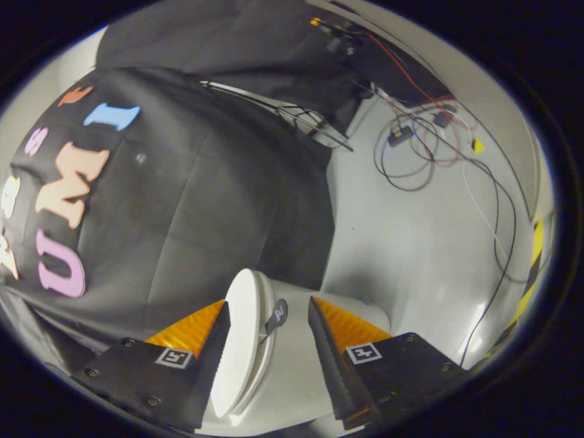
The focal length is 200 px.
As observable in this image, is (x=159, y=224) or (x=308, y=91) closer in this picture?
(x=159, y=224)

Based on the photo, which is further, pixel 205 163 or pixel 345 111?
pixel 345 111

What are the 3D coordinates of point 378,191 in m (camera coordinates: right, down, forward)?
(0.344, -0.127, 0.738)

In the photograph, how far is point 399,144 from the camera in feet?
2.186

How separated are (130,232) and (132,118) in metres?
0.624

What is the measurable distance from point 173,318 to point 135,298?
18.4 cm

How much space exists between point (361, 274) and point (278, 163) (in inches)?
25.01

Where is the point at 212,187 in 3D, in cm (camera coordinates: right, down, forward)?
(-31.1, -14.4, 73.0)

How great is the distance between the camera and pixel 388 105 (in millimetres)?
748

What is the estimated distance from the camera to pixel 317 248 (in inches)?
34.75

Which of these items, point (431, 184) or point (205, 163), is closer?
point (431, 184)

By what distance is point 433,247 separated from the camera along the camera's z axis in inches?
17.31

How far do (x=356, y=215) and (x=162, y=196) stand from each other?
794mm

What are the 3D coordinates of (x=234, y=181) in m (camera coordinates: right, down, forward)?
(-0.227, -0.174, 0.763)

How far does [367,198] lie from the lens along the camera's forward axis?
31.00 inches

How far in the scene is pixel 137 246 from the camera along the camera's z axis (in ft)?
1.923

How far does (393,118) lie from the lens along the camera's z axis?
0.707 metres

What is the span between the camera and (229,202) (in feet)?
2.473

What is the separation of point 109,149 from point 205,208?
0.575 m

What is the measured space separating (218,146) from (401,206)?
751 mm

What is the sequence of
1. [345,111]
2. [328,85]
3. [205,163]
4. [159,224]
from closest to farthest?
[159,224]
[205,163]
[328,85]
[345,111]

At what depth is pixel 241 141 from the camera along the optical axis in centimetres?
80.3

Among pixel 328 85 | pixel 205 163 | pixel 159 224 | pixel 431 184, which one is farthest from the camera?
pixel 328 85
